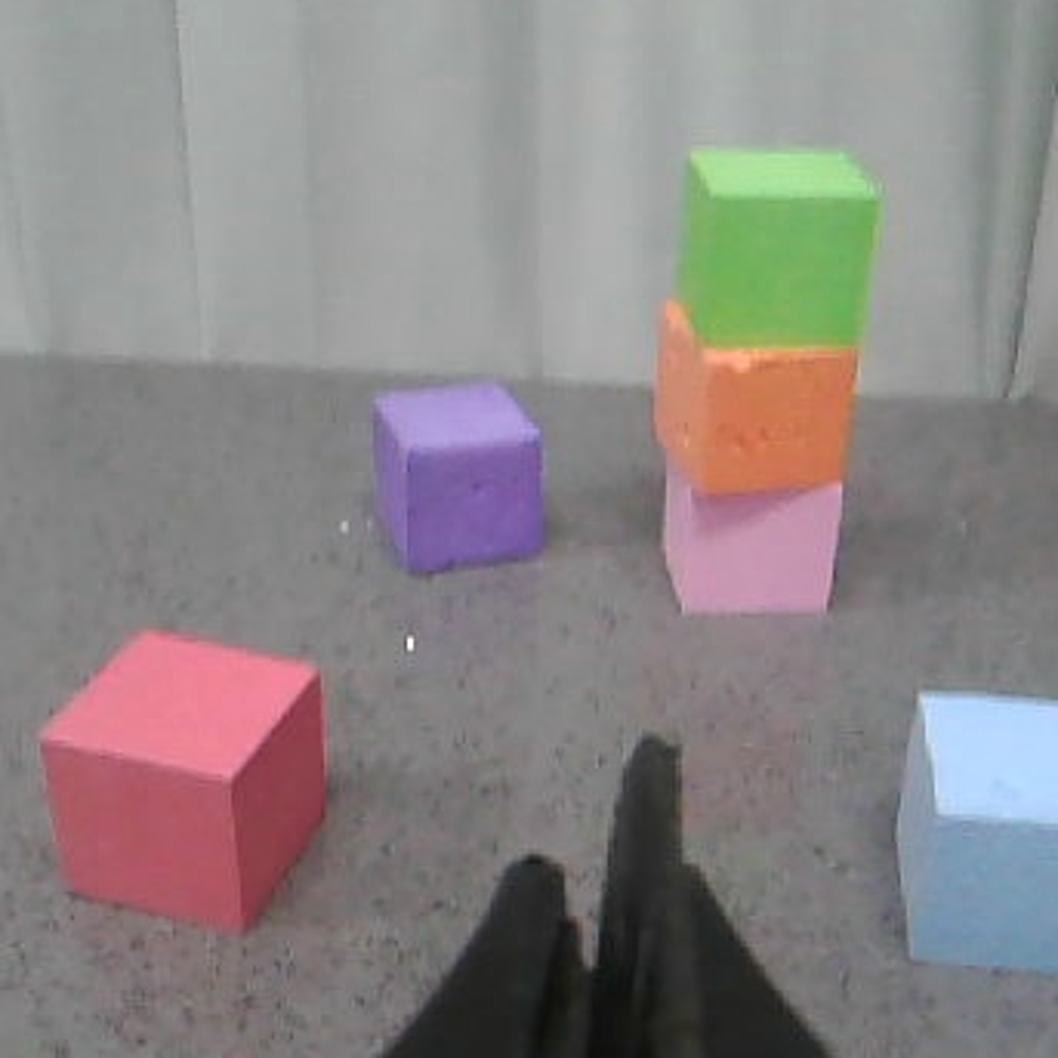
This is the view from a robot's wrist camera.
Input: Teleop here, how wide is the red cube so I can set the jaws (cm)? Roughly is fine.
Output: 9 centimetres
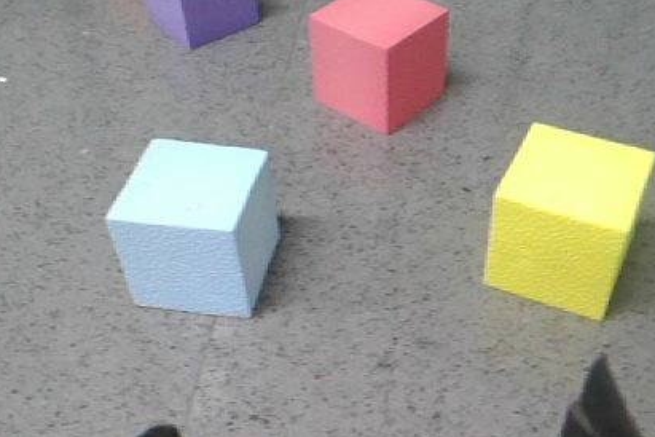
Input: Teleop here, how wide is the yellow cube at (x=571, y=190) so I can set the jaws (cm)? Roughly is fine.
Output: 6 centimetres
